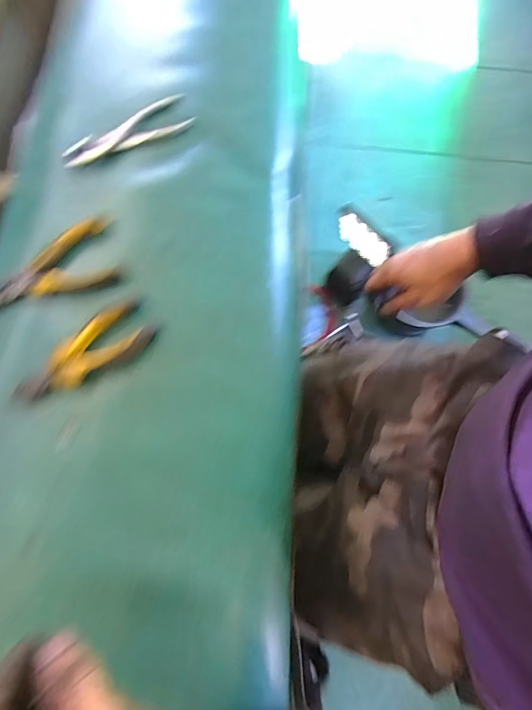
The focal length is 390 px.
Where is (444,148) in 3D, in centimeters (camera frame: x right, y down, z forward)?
(43.0, -49.9, 93.8)

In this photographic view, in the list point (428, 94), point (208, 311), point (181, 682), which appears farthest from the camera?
point (428, 94)

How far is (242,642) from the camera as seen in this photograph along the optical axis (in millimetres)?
330

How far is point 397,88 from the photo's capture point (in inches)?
38.65

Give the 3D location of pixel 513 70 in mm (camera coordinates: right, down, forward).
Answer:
(647, -745, 1018)

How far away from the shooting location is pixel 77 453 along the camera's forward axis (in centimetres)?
36.7

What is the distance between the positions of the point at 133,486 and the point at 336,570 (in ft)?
0.826

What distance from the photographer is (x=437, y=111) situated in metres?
0.972

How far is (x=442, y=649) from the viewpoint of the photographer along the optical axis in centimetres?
37.6

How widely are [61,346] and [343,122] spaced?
0.887m

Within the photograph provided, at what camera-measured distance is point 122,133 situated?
48.3cm

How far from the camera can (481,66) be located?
1.025 metres

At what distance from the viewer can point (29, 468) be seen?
1.163 ft

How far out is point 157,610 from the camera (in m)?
0.324

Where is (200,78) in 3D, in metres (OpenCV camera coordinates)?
(-0.086, -0.358, 0.505)

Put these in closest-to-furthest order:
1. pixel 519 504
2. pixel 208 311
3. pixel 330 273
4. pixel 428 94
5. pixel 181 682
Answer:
pixel 519 504, pixel 181 682, pixel 208 311, pixel 330 273, pixel 428 94

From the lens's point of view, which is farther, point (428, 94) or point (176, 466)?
point (428, 94)

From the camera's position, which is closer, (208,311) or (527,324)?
(208,311)

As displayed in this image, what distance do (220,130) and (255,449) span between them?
0.392 meters

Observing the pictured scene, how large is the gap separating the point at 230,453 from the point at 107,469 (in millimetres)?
117

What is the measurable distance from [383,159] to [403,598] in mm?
904

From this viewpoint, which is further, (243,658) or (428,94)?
(428,94)

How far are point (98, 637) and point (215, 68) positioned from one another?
0.642 m
